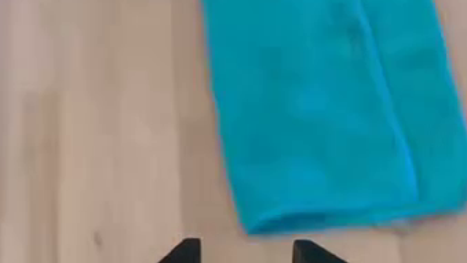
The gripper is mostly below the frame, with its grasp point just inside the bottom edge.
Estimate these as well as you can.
Input: How much space is there between your fingertips and the teal towel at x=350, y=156?
(1) 21.6 centimetres
(2) 11.8 centimetres
(3) 6.5 centimetres
Output: 1
